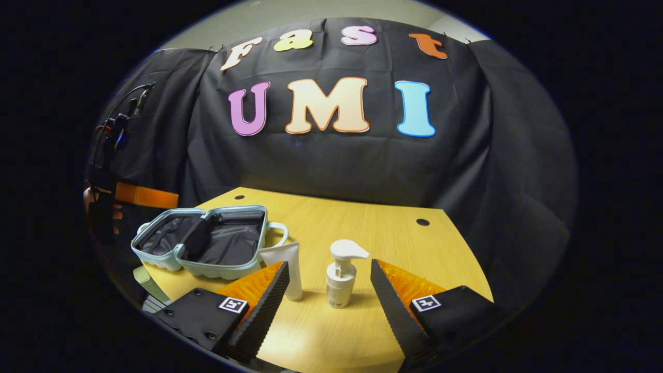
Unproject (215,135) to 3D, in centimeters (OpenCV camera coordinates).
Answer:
(-71.9, -39.7, 79.3)

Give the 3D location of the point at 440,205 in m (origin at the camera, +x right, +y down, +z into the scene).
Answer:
(0.535, 0.075, 0.695)

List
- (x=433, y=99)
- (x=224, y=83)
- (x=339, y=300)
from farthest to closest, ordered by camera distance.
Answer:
(x=224, y=83) → (x=433, y=99) → (x=339, y=300)

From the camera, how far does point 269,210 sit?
0.671 metres

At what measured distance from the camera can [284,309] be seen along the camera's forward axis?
243 millimetres

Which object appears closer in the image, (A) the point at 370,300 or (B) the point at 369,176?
(A) the point at 370,300

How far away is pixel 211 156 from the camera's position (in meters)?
0.857

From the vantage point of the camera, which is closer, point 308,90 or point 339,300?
point 339,300

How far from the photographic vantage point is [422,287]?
0.086 metres

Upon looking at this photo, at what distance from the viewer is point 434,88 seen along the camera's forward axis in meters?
0.520

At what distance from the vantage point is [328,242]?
18.85 inches

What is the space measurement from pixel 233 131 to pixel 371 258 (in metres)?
0.947

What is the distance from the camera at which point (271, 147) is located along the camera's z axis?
754 millimetres

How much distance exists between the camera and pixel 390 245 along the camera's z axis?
45.8cm

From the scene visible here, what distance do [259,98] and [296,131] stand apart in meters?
0.297

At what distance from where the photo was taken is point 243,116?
0.713m

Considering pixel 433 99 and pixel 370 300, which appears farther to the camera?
pixel 433 99

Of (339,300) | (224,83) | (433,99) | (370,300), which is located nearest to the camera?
(339,300)

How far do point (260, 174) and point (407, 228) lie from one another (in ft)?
2.486

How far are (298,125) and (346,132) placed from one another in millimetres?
225

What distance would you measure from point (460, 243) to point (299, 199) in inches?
28.40

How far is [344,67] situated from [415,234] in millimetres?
863

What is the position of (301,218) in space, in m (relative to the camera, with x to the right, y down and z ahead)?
(-0.114, 0.115, 0.611)
